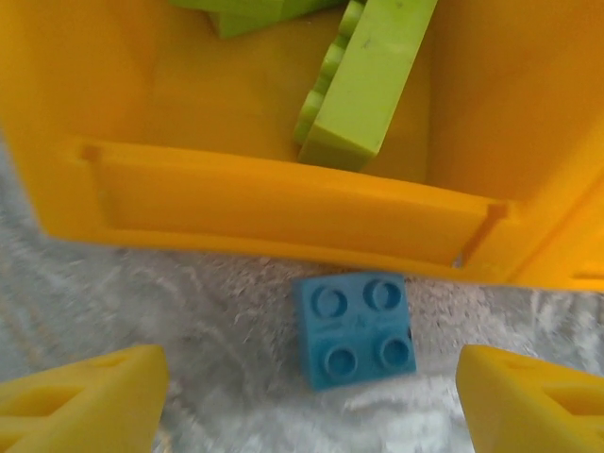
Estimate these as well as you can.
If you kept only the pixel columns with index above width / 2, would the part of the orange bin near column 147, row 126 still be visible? No
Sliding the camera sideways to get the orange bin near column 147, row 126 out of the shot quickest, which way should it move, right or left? Right
